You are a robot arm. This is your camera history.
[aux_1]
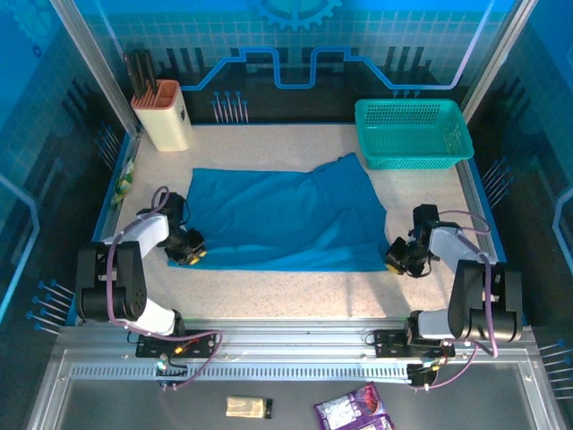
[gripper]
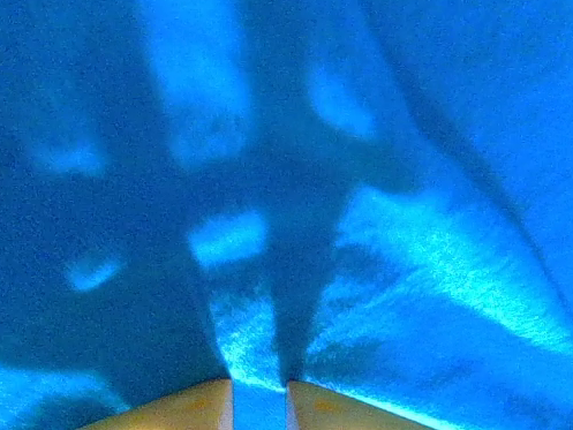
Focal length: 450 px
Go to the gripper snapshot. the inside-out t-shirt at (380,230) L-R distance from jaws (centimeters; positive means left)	-2
